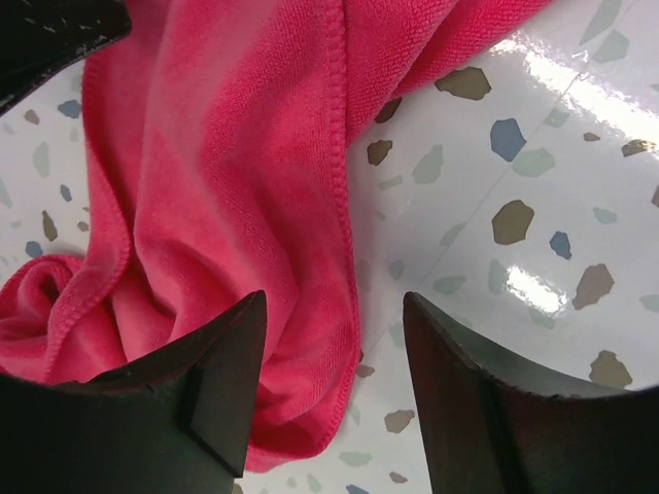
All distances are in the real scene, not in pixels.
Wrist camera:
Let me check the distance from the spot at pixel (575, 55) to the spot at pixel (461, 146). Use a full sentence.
The distance from the spot at pixel (575, 55) to the spot at pixel (461, 146) is 1.8 inches.
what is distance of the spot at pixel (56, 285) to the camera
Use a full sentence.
In camera coordinates, the spot at pixel (56, 285) has a depth of 9.2 inches.
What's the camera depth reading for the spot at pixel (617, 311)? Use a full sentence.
The spot at pixel (617, 311) lies at roughly 6.3 inches from the camera.
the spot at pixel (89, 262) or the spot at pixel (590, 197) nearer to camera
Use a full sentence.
In the comparison between the spot at pixel (89, 262) and the spot at pixel (590, 197), the closer to the camera is the spot at pixel (590, 197).
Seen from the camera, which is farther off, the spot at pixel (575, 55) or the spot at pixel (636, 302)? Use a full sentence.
Of the spot at pixel (575, 55) and the spot at pixel (636, 302), the one with the larger depth is the spot at pixel (636, 302).
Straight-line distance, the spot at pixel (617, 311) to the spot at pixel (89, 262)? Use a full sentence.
The straight-line distance between the spot at pixel (617, 311) and the spot at pixel (89, 262) is 9.8 inches.
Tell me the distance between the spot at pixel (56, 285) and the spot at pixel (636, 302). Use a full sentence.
The estimated distance from the spot at pixel (636, 302) to the spot at pixel (56, 285) is 11.5 inches.
